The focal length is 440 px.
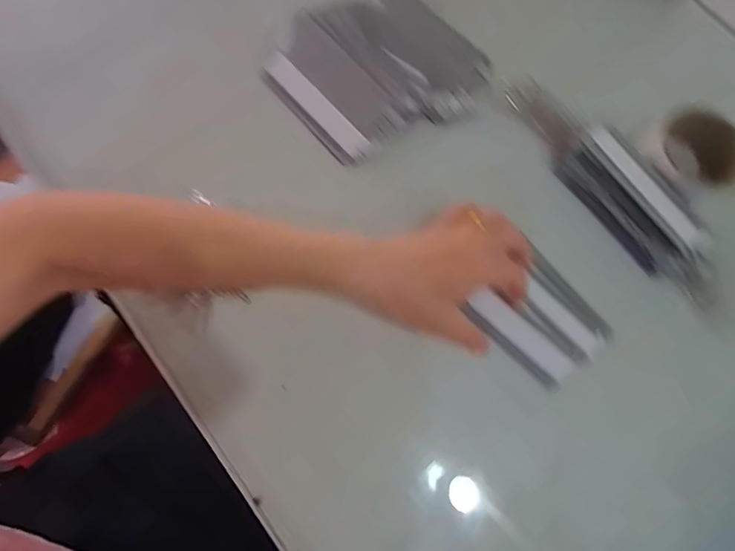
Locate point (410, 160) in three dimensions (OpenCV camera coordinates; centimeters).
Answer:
(4.4, -11.6, 44.5)

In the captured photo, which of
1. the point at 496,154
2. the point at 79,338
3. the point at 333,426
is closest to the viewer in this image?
the point at 333,426

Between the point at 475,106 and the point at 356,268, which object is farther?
the point at 475,106

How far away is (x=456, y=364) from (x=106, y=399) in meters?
0.52

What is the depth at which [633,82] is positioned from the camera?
2.125 feet

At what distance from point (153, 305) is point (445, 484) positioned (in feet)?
0.89

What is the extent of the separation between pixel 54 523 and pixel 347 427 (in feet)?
0.84

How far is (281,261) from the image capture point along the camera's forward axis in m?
0.30

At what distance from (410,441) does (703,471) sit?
308 mm

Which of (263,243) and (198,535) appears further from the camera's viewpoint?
(198,535)

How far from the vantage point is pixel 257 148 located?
0.65 m

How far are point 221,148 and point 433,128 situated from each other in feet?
1.11

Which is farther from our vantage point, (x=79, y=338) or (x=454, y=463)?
(x=79, y=338)

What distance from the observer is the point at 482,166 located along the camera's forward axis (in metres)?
0.44

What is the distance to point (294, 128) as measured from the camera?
2.153 feet

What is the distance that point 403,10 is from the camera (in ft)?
1.42

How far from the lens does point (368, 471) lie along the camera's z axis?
33.8 centimetres

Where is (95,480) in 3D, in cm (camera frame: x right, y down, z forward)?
(-24.4, 18.4, 39.3)

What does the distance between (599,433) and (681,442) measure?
0.09 metres

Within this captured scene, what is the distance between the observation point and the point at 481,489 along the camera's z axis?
0.34m

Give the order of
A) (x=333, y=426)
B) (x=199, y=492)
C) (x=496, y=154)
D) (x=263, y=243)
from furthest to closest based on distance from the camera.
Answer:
(x=496, y=154) > (x=199, y=492) > (x=333, y=426) > (x=263, y=243)

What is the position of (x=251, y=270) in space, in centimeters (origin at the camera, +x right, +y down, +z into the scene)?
(-8.0, -0.3, 30.1)

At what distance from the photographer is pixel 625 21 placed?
613 mm
